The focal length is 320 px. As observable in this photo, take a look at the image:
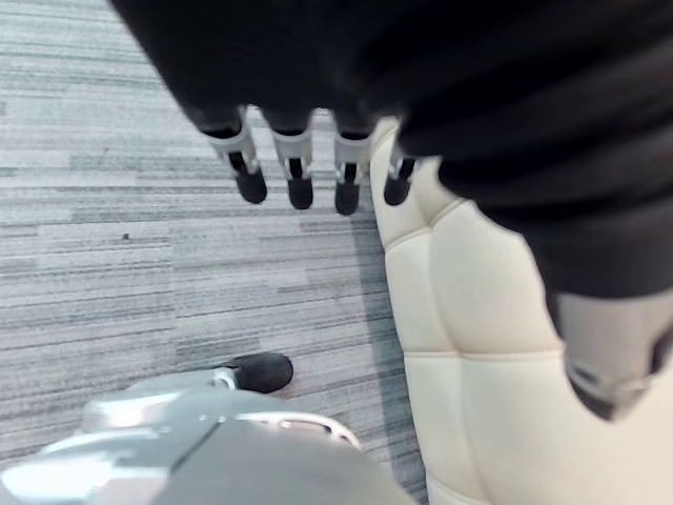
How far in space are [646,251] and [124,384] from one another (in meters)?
0.604

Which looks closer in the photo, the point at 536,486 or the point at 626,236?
the point at 626,236

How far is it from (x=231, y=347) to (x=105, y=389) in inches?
7.19

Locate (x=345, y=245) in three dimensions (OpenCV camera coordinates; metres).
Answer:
(0.001, -0.035, 0.646)

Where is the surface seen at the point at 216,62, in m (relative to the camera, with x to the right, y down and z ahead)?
(-0.028, -0.044, 0.069)

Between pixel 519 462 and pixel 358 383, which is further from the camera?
pixel 358 383

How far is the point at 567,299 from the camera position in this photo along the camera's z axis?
0.324 feet

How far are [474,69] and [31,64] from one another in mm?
812

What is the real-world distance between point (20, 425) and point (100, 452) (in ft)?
1.695

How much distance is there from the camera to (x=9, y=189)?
19.48 inches

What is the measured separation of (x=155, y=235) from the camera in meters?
0.543

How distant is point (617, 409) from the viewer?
0.416 ft

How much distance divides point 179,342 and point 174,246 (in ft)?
0.531

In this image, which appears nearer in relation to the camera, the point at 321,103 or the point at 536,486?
the point at 321,103

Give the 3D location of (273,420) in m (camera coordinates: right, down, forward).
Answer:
(-0.036, 0.079, 0.160)

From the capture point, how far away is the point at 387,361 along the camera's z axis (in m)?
0.615

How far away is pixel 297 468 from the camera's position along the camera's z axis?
122mm

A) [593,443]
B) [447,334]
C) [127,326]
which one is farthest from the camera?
[127,326]

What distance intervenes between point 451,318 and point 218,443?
333 mm

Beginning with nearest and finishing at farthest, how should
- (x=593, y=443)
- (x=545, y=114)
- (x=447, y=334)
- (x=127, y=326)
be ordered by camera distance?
(x=545, y=114), (x=593, y=443), (x=447, y=334), (x=127, y=326)

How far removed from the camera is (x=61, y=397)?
45.7 cm

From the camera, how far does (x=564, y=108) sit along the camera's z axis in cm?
6.4

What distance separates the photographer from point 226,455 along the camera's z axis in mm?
121
